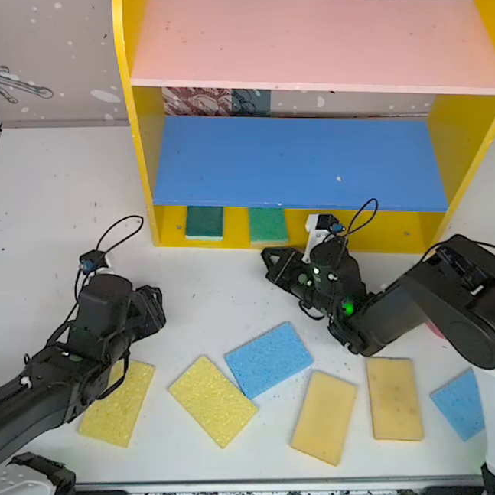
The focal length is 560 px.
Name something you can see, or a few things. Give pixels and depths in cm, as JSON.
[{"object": "tan sponge upright", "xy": [393, 405], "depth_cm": 83.7}, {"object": "orange yellow sponge tilted", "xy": [321, 431], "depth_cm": 81.6}]
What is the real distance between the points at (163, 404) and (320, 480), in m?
0.253
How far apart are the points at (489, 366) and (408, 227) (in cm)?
51.1
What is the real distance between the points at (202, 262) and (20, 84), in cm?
56.8
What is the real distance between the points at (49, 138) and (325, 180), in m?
0.636
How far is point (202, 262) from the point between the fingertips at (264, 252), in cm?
11.4
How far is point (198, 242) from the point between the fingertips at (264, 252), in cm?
12.3
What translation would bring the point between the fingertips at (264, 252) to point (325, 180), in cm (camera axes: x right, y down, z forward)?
10.1, -13.0, -5.2
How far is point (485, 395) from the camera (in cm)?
61.0
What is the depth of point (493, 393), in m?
0.594
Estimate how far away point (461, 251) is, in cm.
61.1
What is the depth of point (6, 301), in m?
0.973
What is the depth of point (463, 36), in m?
0.778
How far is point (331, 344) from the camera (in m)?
0.910
